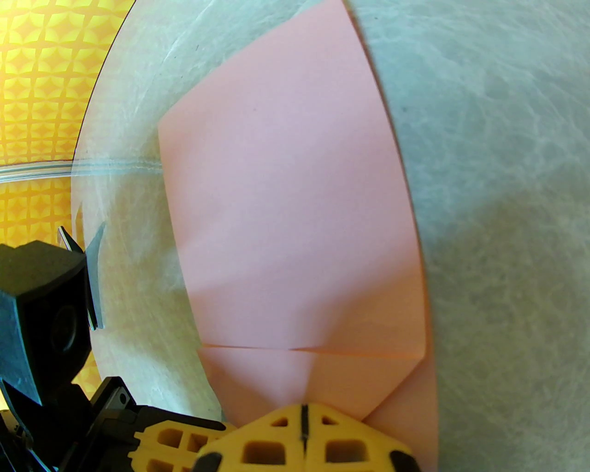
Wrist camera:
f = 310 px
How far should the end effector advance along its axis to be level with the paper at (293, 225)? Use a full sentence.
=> To be level with the paper at (293, 225), the gripper must still advance 2.3 centimeters.
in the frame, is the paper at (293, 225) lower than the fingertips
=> No.
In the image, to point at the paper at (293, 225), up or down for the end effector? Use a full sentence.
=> For pointing at the paper at (293, 225), the required shift in the wrist image is up.
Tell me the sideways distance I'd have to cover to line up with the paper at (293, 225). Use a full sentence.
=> For the fingers to line up with the paper at (293, 225), the hand should shift 0.4 centimeters left.
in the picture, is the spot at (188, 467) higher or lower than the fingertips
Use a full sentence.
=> The spot at (188, 467) is lower in the picture.
